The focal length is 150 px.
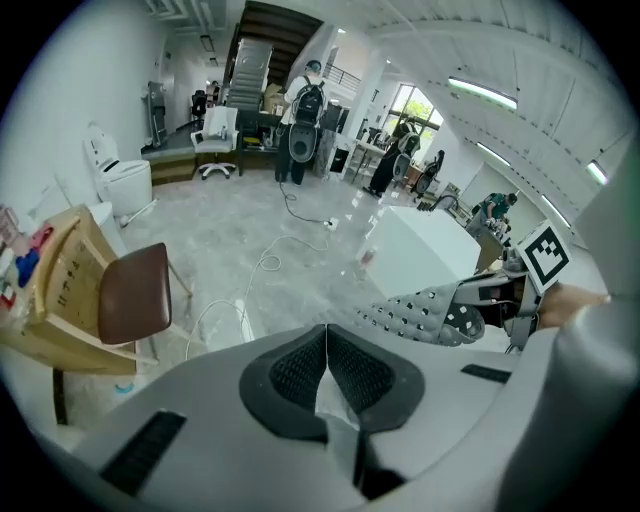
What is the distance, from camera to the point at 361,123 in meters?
2.337

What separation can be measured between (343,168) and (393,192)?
66.24 inches

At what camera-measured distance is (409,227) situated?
0.916 metres

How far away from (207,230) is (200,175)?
1.181 metres

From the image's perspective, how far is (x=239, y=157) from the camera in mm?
1665

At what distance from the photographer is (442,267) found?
77.3 centimetres

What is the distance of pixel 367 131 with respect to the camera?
2.499m

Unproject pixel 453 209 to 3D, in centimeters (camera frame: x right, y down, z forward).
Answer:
(502.5, -166.0, 457.9)

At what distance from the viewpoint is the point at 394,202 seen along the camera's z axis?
2934 mm

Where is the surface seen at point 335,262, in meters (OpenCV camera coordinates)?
(0.115, 0.086, 1.306)

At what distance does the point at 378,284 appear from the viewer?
4.024 feet

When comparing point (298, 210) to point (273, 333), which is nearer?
point (273, 333)

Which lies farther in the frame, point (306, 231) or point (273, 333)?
point (306, 231)

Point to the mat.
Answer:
[430, 313]

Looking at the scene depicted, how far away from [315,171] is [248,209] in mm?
1724

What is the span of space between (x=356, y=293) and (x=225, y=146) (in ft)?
7.084

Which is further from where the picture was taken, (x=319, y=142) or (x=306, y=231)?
(x=319, y=142)

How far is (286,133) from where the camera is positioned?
1.454 m
